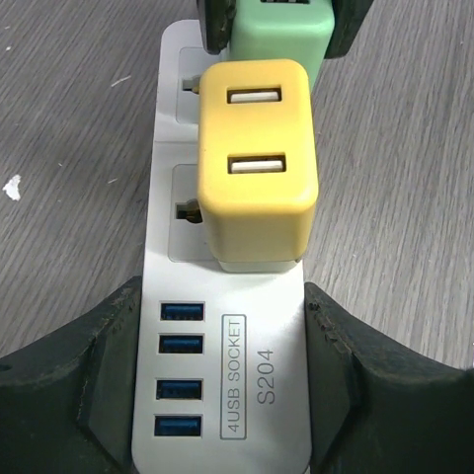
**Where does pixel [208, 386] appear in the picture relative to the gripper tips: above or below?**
In the picture, pixel [208, 386] is below the gripper tips.

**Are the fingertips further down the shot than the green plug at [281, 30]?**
Yes.

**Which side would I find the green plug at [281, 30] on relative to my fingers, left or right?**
Should be right.

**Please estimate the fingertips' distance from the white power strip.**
Roughly 4.8 centimetres.

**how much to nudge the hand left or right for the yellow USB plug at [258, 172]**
My estimate is 0.9 centimetres to the right.

